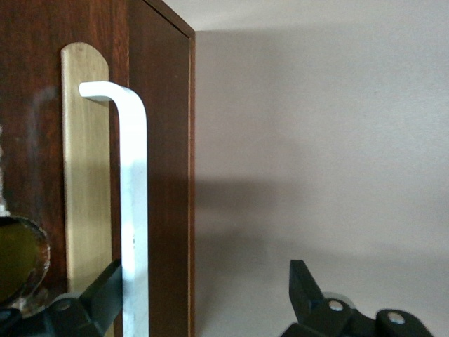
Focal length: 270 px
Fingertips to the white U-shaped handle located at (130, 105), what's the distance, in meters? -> ~0.106 meters.
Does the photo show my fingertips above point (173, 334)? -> Yes.
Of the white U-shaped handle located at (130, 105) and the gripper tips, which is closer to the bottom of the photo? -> The gripper tips.
